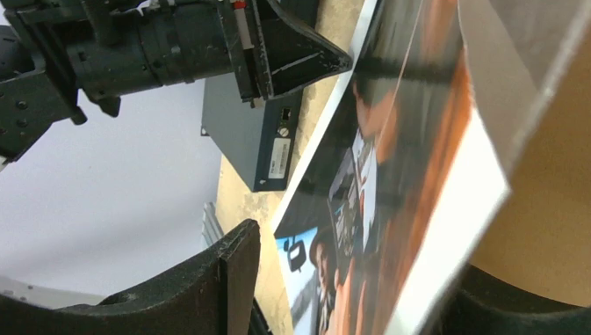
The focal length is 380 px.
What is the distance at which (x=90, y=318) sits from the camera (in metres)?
0.045

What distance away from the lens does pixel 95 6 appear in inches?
9.90

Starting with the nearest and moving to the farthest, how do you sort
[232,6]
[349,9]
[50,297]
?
[232,6]
[349,9]
[50,297]

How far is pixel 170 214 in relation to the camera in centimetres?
79.6

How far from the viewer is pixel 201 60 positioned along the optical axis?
0.941 ft

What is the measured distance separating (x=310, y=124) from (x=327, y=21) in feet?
0.349

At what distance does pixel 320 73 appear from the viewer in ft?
1.079

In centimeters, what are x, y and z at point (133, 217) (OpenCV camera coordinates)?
(-31.4, 9.9, 76.9)

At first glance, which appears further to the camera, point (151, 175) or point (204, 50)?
point (151, 175)

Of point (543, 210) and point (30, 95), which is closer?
point (543, 210)

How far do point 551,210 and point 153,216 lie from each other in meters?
0.734

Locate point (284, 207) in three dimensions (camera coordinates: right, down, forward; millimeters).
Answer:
(-12, 50, 472)

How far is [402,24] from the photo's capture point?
27.6 centimetres

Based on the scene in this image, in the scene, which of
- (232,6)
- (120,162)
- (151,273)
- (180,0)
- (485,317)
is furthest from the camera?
(151,273)

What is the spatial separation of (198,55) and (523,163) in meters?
0.225

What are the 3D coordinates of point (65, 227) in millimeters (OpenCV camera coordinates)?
(-419, 110, 726)

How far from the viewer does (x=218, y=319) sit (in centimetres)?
9.1

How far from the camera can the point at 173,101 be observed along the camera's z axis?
0.704 metres

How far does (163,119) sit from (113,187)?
159 millimetres

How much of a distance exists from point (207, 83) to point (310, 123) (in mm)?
290

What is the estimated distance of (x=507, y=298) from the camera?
0.067 m

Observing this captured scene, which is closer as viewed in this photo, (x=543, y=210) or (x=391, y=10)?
(x=543, y=210)

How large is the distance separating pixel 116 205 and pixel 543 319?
79.6 centimetres
